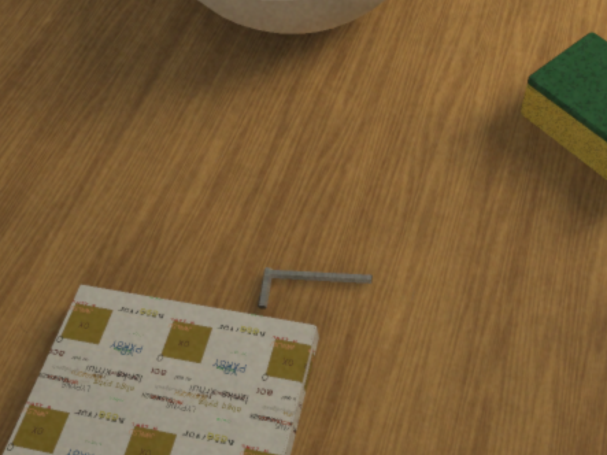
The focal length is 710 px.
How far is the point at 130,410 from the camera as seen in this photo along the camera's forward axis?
380 millimetres

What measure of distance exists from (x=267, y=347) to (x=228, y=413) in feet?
0.13

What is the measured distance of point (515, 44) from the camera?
510 millimetres

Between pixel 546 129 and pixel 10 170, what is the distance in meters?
0.36

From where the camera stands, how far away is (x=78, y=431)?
37.7cm

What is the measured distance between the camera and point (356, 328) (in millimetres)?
408

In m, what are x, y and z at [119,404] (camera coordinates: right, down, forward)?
(-0.095, 0.092, 0.382)

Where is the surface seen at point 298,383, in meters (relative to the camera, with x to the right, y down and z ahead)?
(-0.003, 0.081, 0.378)

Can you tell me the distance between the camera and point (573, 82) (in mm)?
439

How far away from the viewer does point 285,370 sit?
1.253 feet

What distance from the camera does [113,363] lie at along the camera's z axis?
1.294ft

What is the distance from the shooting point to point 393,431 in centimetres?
37.6
